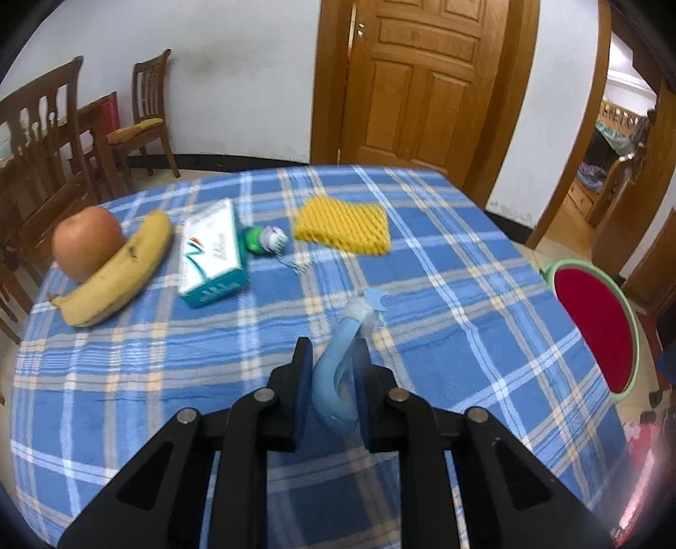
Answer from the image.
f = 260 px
Input: How much distance separates the camera from pixel (533, 378)? (in centimeters) Digits only.
Output: 14.4
Input: Guess how far pixel (242, 81) is from the lens. (in centimeters) Digits only.
Output: 103.2
Input: How far from the camera would you say pixel (530, 377) is? (in centimeters) Digits only.
Output: 14.5
